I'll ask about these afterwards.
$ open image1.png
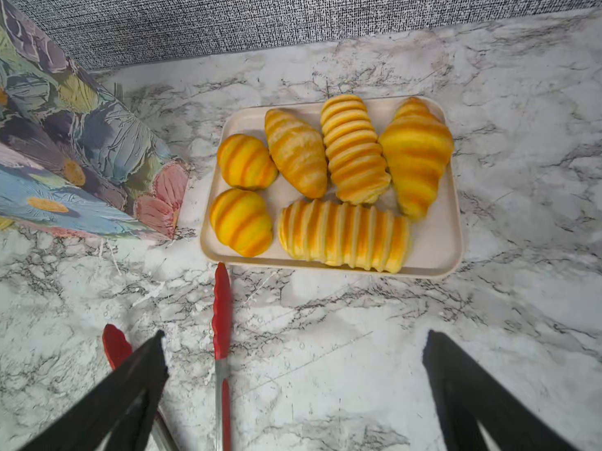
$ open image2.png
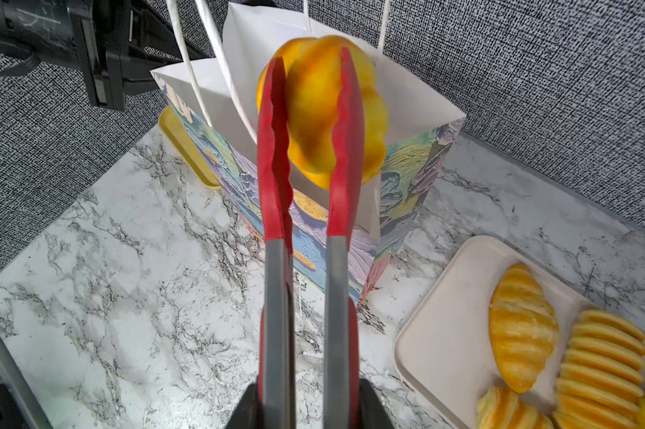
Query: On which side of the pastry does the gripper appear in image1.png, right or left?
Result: left
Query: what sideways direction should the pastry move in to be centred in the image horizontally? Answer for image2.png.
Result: left
